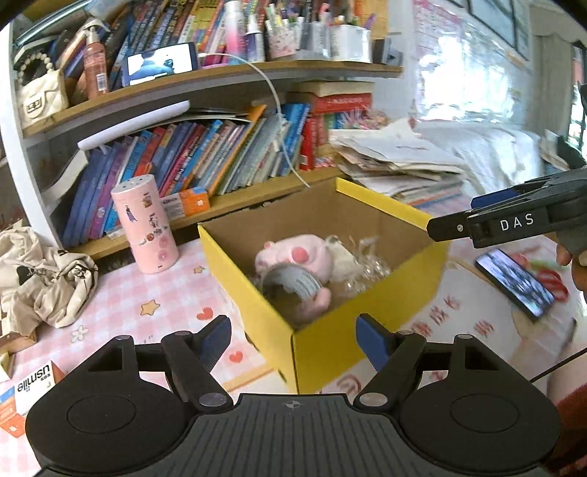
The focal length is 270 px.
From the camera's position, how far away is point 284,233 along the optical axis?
402 millimetres

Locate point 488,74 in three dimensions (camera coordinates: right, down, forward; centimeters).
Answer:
(137.1, -126.9, 125.7)

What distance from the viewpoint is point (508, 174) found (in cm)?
120.5

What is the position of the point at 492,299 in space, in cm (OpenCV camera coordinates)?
(30.2, 7.1, 33.5)

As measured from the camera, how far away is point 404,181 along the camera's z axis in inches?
21.54

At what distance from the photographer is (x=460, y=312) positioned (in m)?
0.328

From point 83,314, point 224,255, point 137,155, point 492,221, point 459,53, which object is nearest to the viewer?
point 492,221

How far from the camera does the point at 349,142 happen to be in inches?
23.17

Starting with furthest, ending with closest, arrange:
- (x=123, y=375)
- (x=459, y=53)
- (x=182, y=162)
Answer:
(x=459, y=53) > (x=182, y=162) > (x=123, y=375)

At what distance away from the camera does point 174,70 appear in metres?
0.401

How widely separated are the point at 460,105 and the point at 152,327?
179.0 cm

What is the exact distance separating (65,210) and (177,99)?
13.93 inches

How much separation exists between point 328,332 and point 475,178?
1.208 m

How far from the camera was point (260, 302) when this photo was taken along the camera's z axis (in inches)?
8.54

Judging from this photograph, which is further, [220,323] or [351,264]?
[351,264]

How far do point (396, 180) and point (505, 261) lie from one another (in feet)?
0.942

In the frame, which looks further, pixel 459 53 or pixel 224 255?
pixel 459 53

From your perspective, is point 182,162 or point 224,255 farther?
point 182,162

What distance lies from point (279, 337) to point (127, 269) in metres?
0.407

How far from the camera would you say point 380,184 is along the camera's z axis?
0.553 m

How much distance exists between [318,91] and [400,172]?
0.293m

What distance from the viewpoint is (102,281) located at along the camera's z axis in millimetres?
437

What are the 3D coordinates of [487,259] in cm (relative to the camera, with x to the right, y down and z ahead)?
(33.9, 1.0, 39.7)
